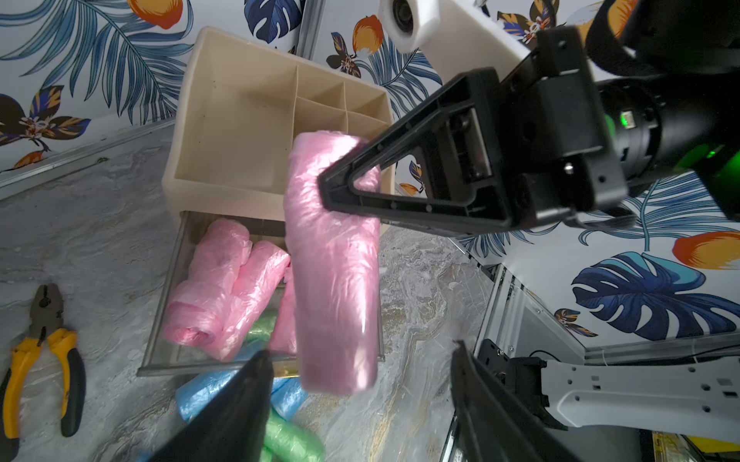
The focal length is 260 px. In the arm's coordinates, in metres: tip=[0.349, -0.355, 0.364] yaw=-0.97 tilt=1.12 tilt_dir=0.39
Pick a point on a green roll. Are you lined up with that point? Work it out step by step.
Green roll: at (291, 441)
Spot straight below the gripper: (266, 397)
Offset right in the picture ≈ 0.035 m
Offset up in the picture ≈ -0.045 m
Picture right, in the arm's axes = (cos(yaw), sin(yaw)) = (cos(-0.97), sin(-0.97)) = (0.565, -0.825)
Picture up, in the arm's axes = (-sin(yaw), cos(yaw)) = (0.825, 0.565)
Move = offset right × picture right + offset up × picture up = 0.035 × (0.565, -0.825) + (-0.045) × (0.825, 0.565) = (-0.017, -0.054) m
Target = tip + move = (0.349, -0.355) + (-0.017, -0.054) = (0.332, -0.409) m
Distance to move = √((-0.017)² + (-0.054)²) = 0.057 m
Lined up (within 0.02 m)? 0.057 ≥ 0.02, so no
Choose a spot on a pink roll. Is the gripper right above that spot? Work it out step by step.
Pink roll: at (260, 275)
Spot straight below the gripper: (266, 397)
Offset right in the picture ≈ -0.042 m
Offset up in the picture ≈ 0.086 m
Picture right, in the arm's axes = (cos(yaw), sin(yaw)) = (cos(-0.97), sin(-0.97)) = (0.565, -0.825)
Picture up, in the arm's axes = (-sin(yaw), cos(yaw)) = (0.825, 0.565)
Move = offset right × picture right + offset up × picture up = -0.042 × (0.565, -0.825) + 0.086 × (0.825, 0.565) = (0.047, 0.083) m
Target = tip + move = (0.349, -0.355) + (0.047, 0.083) = (0.396, -0.272) m
Distance to move = √(0.047² + 0.083²) = 0.095 m
Lined up (within 0.02 m)? 0.095 ≥ 0.02, so no
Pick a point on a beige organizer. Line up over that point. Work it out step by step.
Beige organizer: at (258, 95)
Spot straight below the gripper: (266, 397)
Offset right in the picture ≈ -0.086 m
Offset up in the picture ≈ 0.262 m
Picture right, in the arm's axes = (cos(yaw), sin(yaw)) = (cos(-0.97), sin(-0.97)) = (0.565, -0.825)
Picture up, in the arm's axes = (-sin(yaw), cos(yaw)) = (0.825, 0.565)
Move = offset right × picture right + offset up × picture up = -0.086 × (0.565, -0.825) + 0.262 × (0.825, 0.565) = (0.168, 0.219) m
Target = tip + move = (0.349, -0.355) + (0.168, 0.219) = (0.517, -0.136) m
Distance to move = √(0.168² + 0.219²) = 0.276 m
Lined up before the move (within 0.02 m)? 0.276 ≥ 0.02, so no
